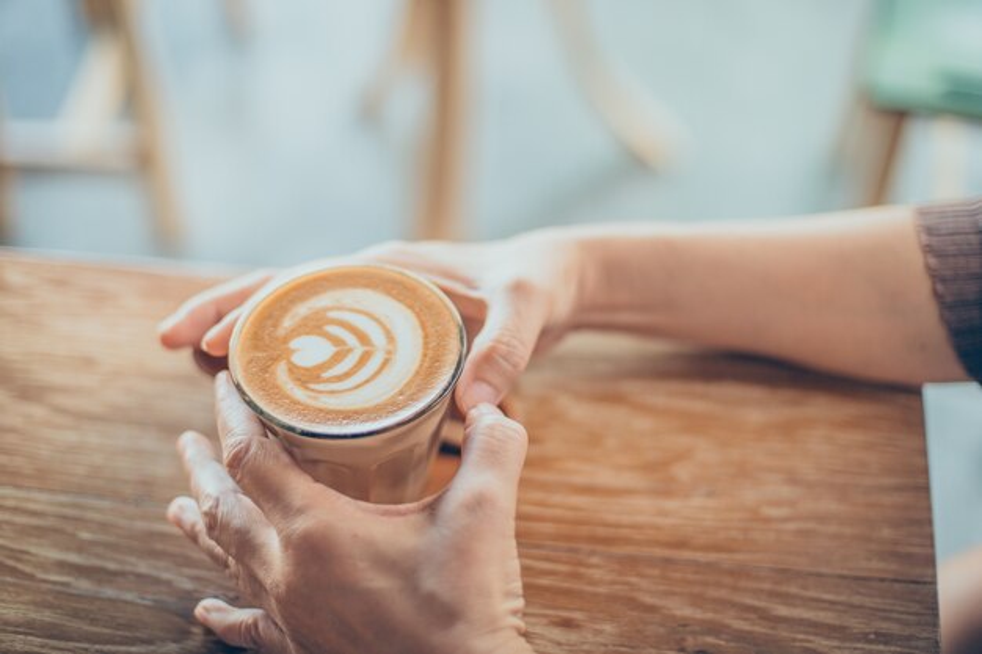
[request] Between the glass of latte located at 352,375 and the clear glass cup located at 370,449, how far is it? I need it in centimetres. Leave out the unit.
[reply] 3.0
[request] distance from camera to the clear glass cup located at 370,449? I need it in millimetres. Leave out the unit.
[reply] 485
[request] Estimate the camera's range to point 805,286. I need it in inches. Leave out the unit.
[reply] 23.1
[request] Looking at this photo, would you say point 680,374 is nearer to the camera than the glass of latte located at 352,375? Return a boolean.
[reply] False
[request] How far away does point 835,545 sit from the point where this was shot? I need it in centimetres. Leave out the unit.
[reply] 52.6
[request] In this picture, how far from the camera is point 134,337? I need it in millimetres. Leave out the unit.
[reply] 590
